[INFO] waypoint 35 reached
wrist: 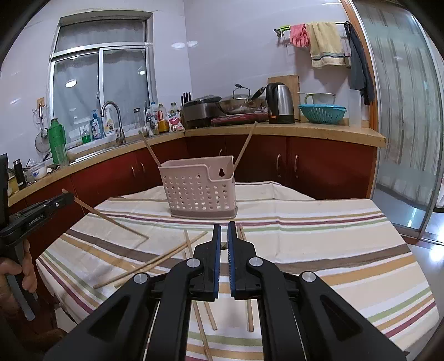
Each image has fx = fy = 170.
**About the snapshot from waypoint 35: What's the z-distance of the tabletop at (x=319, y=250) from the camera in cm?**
27.4

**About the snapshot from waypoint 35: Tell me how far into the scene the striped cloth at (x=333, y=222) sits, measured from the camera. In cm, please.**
34.0

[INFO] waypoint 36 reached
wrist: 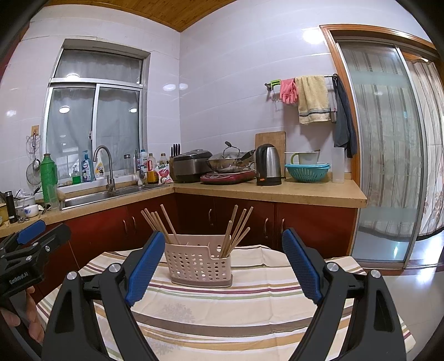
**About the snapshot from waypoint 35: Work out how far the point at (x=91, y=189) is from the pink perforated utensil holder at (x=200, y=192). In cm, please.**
72.1

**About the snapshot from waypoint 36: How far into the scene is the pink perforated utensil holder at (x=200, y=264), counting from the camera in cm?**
41.4

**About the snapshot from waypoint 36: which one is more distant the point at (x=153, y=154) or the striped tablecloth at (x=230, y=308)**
point at (x=153, y=154)

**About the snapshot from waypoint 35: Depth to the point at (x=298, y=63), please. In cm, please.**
88.4

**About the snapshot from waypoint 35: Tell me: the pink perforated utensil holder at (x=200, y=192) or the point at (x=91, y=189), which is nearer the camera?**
pink perforated utensil holder at (x=200, y=192)

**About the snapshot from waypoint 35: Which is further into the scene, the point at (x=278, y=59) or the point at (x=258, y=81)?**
point at (x=258, y=81)

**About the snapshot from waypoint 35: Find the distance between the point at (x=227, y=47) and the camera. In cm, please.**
117.9

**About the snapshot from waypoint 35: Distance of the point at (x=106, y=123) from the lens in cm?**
115.9

